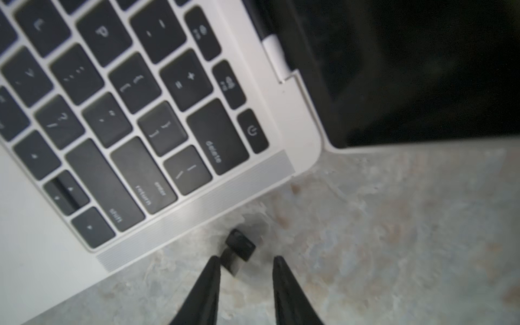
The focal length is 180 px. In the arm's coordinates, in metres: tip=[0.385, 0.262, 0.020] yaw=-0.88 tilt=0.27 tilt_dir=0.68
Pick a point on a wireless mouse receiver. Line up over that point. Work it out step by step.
Wireless mouse receiver: at (239, 247)
Spot straight below the gripper: (249, 260)
Offset right in the image: about -0.006 m
Offset up in the image: about 0.007 m
Image right, in the arm's axes = (cos(yaw), sin(yaw)) = (cos(-0.88), sin(-0.88)) = (0.637, -0.771)
Image up, in the arm's axes = (-sin(yaw), cos(yaw)) = (0.771, 0.637)
Move = offset right * image right + offset up * image up = -0.006 * (0.637, -0.771) + 0.007 * (0.771, 0.637) = (0.002, 0.009) m
New position = tip + move = (0.385, 0.262) + (0.002, 0.009) = (0.387, 0.271) m
Length of the move = sqrt(0.002^2 + 0.009^2) = 0.009 m
Lined up before the move (within 0.02 m)? 0.009 < 0.02, so yes
